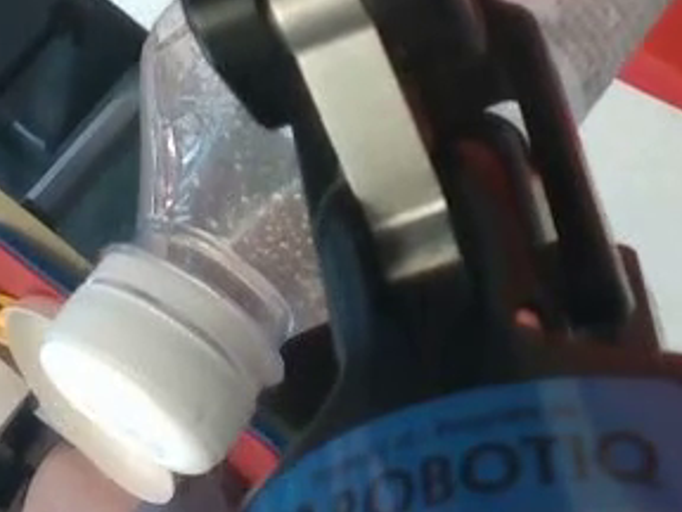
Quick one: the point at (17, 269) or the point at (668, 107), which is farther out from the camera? The point at (17, 269).
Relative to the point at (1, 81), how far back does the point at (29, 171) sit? About 0.27 metres.
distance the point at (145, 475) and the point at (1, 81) About 0.44 metres.
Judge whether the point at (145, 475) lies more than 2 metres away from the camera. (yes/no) No.
